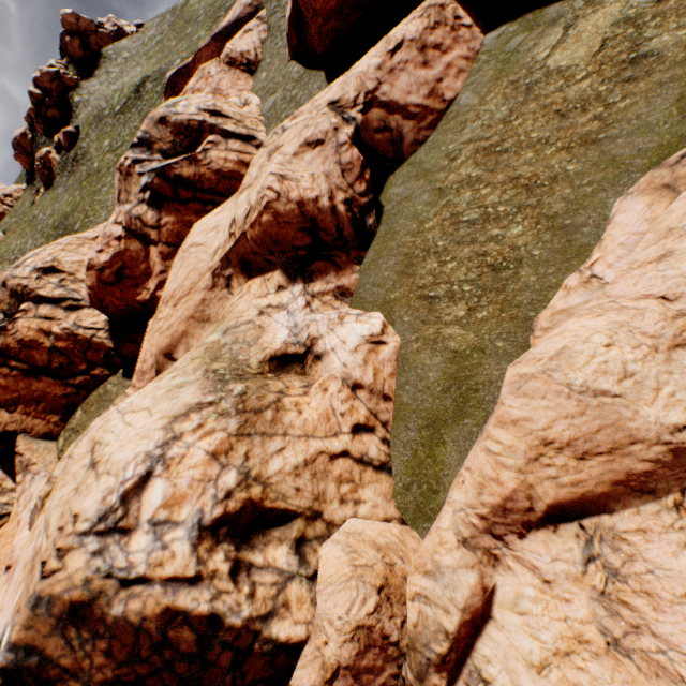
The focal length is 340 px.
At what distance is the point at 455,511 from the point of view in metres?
7.50

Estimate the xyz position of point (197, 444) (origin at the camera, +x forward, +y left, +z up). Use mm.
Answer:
(8727, 3695, -2577)

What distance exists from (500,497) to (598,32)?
15515 millimetres

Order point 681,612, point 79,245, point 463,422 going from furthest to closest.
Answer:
1. point 79,245
2. point 463,422
3. point 681,612

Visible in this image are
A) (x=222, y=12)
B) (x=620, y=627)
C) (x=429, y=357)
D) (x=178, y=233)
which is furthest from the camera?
(x=222, y=12)

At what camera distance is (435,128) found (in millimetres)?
14789

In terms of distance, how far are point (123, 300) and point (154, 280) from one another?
2.60 metres

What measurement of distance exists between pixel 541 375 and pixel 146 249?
22.6 m

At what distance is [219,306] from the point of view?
630 inches

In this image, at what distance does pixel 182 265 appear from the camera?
18.3 metres

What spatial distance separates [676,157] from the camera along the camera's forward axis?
822cm

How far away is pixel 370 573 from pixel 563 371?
577cm

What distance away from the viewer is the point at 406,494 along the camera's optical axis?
983cm

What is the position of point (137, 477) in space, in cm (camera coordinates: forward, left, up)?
(806, 482, -316)

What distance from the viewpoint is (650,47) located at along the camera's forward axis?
10.5 m

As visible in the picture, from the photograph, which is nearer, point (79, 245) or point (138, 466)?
point (138, 466)

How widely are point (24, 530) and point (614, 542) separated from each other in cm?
2510

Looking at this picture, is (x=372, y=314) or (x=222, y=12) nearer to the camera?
(x=372, y=314)

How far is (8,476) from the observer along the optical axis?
989 inches

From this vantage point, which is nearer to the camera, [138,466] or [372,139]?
[138,466]

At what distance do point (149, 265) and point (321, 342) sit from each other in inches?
611

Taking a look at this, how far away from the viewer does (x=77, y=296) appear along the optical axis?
2478 centimetres

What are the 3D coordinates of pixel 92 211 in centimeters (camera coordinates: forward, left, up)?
(3931, 2869, 1505)
